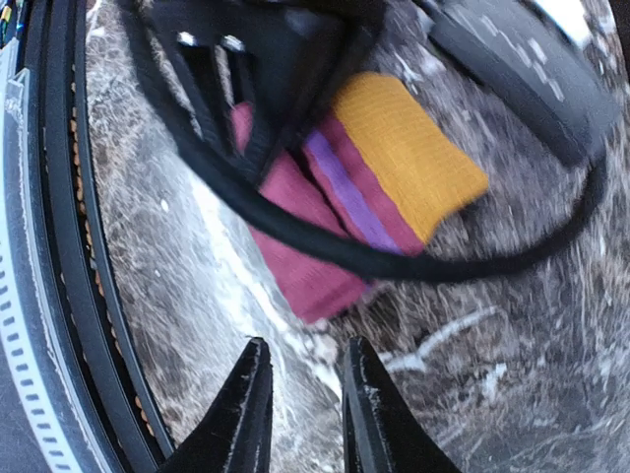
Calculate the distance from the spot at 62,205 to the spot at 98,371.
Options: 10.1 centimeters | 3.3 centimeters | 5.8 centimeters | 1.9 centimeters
10.1 centimeters
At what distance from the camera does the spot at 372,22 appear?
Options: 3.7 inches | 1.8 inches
3.7 inches
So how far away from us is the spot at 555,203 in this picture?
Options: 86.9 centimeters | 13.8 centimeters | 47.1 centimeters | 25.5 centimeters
13.8 centimeters
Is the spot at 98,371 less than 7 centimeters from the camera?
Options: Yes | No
No
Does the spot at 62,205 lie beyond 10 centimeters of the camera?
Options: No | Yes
Yes
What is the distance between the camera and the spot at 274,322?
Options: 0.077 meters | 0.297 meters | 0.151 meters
0.151 meters
